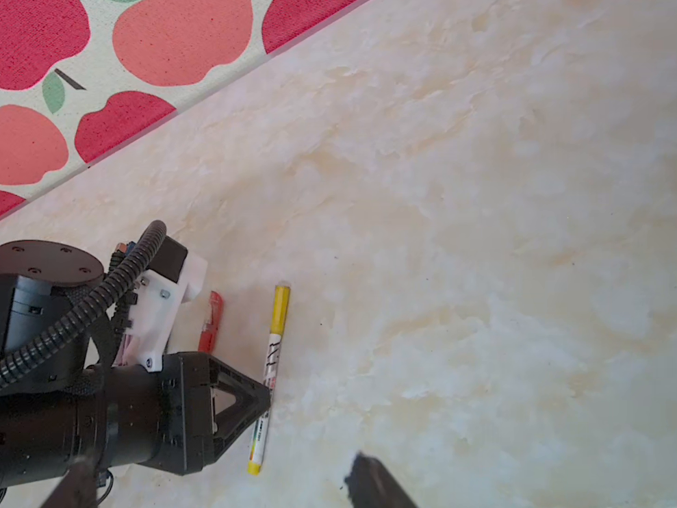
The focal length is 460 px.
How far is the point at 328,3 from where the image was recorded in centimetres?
55.0

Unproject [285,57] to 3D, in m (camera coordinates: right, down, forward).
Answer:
(-0.065, -0.219, 0.534)

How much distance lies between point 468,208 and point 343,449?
18.9 centimetres

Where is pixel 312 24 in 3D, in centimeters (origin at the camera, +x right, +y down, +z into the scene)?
(-3.5, -26.8, 56.6)

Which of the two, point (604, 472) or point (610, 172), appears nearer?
point (604, 472)

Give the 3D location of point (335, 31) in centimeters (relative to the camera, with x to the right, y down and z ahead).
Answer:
(-0.6, -23.4, 51.6)

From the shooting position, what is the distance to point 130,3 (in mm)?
488

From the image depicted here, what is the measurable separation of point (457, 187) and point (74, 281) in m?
0.291

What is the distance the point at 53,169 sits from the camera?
2.163 ft

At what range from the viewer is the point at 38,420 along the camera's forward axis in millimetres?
219

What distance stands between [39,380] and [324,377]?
212 mm

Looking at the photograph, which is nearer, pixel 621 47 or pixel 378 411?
pixel 378 411

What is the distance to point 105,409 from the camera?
0.816 feet

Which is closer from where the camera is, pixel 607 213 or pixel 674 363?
pixel 674 363

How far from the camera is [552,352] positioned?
32.6cm

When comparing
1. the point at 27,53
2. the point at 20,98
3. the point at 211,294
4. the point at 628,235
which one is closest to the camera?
the point at 628,235

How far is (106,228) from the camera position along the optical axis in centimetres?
54.5

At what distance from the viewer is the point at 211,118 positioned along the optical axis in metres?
0.546

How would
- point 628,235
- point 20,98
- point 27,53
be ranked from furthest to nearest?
point 20,98 → point 27,53 → point 628,235

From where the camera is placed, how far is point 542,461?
0.306 metres

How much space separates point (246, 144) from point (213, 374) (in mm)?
272

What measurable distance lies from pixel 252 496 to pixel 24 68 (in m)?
0.552

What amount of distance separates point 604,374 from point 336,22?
400 mm
